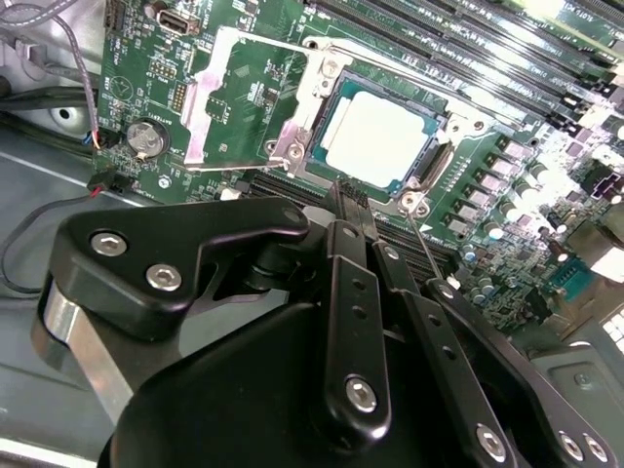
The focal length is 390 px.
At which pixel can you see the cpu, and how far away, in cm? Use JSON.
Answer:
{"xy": [375, 136], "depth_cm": 19.7}

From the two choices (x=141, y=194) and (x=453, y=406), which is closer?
(x=453, y=406)

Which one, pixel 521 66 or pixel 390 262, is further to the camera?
pixel 521 66

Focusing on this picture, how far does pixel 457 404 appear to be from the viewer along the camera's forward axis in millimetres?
70

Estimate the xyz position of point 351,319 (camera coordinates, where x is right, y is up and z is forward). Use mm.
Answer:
(8, -18, 80)

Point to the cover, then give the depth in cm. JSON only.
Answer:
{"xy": [200, 121], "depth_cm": 15.6}

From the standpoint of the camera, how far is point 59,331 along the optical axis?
0.07 m

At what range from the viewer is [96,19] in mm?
197

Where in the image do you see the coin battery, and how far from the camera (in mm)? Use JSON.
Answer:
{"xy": [147, 136], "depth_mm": 209}

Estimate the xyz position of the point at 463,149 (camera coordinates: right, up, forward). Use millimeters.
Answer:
(82, 44, 207)

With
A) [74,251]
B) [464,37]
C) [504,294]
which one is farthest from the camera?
[504,294]

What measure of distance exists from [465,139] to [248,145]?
0.12m

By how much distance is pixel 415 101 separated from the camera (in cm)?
19.3

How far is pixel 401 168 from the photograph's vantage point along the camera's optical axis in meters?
0.21

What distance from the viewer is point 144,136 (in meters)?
0.21

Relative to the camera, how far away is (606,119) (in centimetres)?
19.2

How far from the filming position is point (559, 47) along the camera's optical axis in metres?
0.18

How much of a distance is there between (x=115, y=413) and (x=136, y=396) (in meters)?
0.01

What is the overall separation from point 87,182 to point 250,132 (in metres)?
0.11

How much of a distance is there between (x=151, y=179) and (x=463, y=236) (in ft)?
0.63
